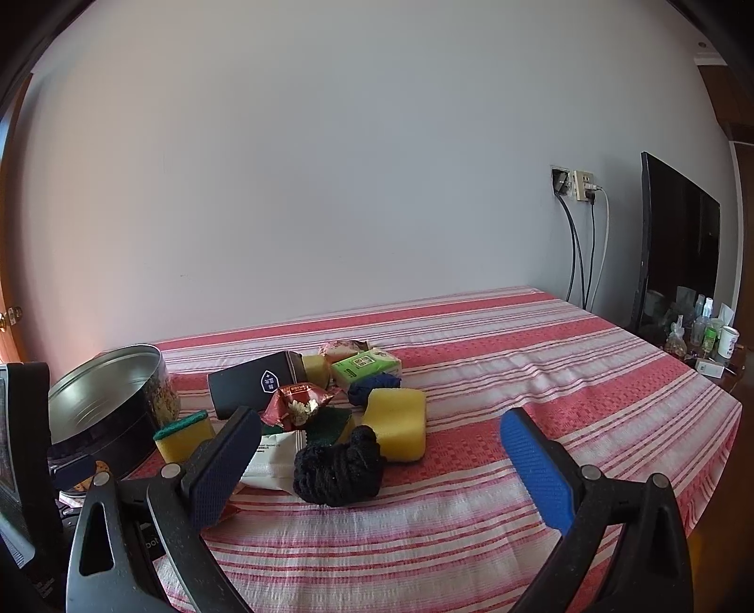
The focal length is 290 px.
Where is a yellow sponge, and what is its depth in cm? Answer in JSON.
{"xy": [398, 422], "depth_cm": 21.6}
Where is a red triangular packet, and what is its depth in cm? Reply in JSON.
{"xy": [297, 403], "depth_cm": 21.0}
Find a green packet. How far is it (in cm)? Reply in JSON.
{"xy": [365, 365], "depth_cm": 31.5}
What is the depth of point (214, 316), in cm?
54.5
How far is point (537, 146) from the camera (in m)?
0.528
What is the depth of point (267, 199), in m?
0.485
